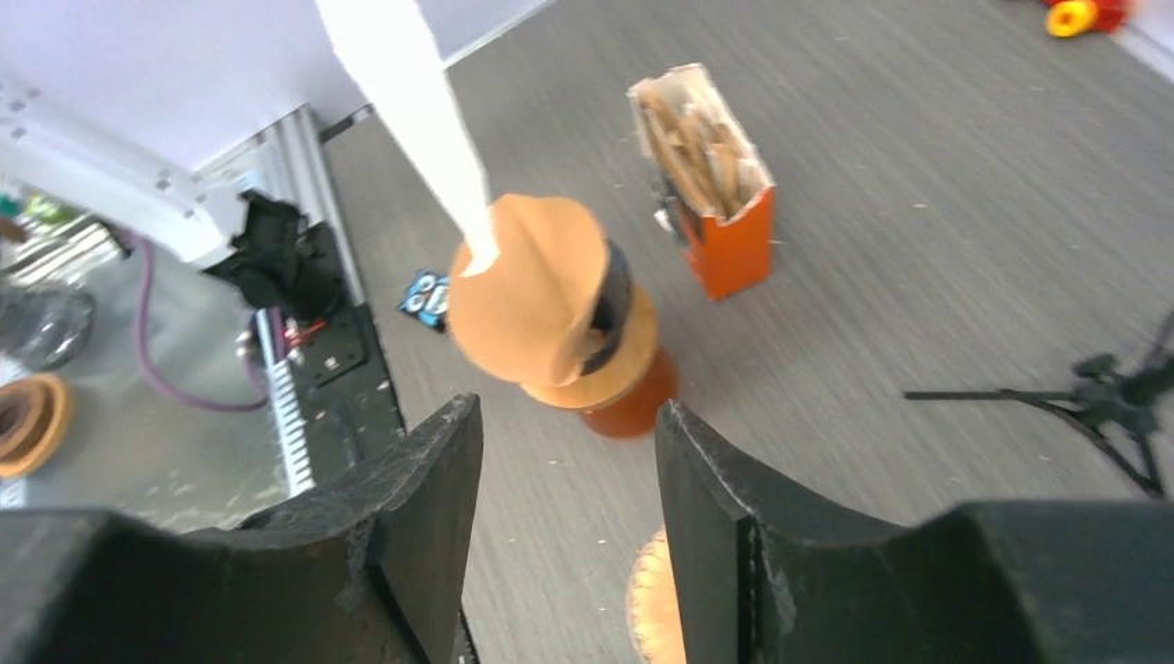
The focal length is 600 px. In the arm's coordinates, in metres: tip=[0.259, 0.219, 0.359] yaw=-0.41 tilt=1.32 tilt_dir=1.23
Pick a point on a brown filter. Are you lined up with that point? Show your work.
Brown filter: pixel (519, 305)
Spot straight below the gripper: (696, 547)
Error right in the picture ~ -0.078 m
Error up in the picture ~ 0.123 m
Picture right, in the arm's axes = (cos(yaw), sin(yaw)) = (cos(-0.41), sin(-0.41)) = (0.917, -0.399)
Picture up, in the arm's axes = (-sin(yaw), cos(yaw)) = (0.399, 0.917)
Move = error right * picture right + error up * picture up = -0.078 * (0.917, -0.399) + 0.123 * (0.399, 0.917) = (-0.022, 0.144) m
Target = tip + move = (0.259, 0.219) + (-0.022, 0.144) = (0.237, 0.363) m
Length of the move = sqrt((-0.022)**2 + 0.144**2) = 0.146 m
Lined up (within 0.02 m)? 0.146 >= 0.02, so no
